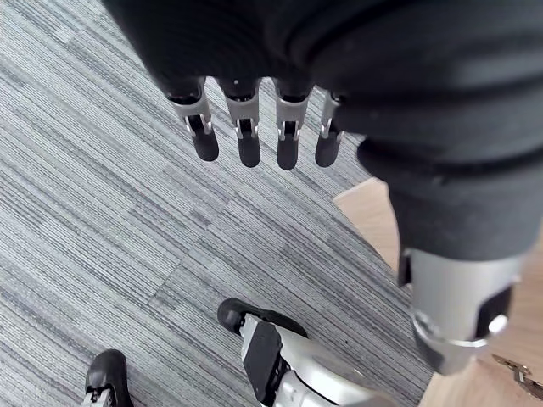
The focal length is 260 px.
Give an estimate of the distance between the point at (244, 268) and the point at (164, 181). (Unit: centimeters)
Answer: 24.3
Estimate the camera's range to the point at (213, 215). (Unit: centimeters)
Answer: 53.2
Now find how far the point at (167, 132) is from the point at (225, 141). (Unit: centimeters)
Answer: 11.9
From where this photo was taken, how far away is the point at (225, 141)? (Unit: centimeters)
Answer: 56.3
Is the point at (272, 359) further away from the camera than the point at (167, 132)?
Answer: No
